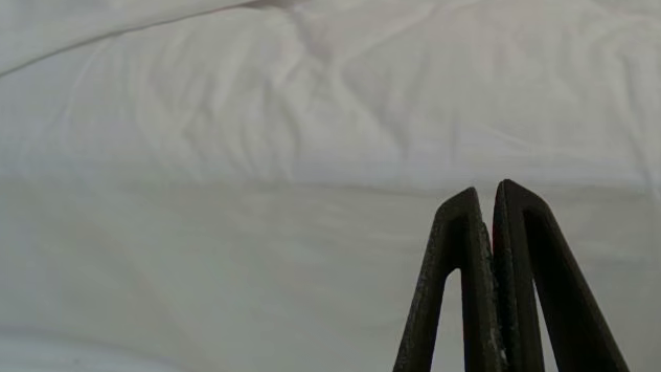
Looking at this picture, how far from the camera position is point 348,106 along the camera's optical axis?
0.458 meters

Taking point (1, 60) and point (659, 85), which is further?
point (1, 60)

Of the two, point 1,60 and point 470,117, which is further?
point 1,60

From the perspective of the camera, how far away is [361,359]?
527mm

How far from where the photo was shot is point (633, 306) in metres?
0.439

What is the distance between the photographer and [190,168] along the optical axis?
0.471 metres

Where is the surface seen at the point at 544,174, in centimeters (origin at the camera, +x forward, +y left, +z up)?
(41.5, -13.3, 0.7)

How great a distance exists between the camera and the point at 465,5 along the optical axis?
51.2cm

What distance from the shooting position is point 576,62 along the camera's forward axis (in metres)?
0.447

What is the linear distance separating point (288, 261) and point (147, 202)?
4.04 inches

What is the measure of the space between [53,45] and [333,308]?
0.275m

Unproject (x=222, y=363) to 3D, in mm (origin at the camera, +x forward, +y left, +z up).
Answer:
(553, 85, -142)

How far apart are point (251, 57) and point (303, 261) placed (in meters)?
0.147

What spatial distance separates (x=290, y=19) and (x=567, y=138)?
8.90 inches

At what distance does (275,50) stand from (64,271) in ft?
0.778

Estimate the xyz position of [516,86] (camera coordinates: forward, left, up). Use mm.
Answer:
(442, -122, 65)

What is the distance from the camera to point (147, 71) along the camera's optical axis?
501mm

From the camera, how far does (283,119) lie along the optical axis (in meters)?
0.461

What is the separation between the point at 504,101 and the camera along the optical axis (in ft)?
1.437

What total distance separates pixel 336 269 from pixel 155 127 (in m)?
0.154
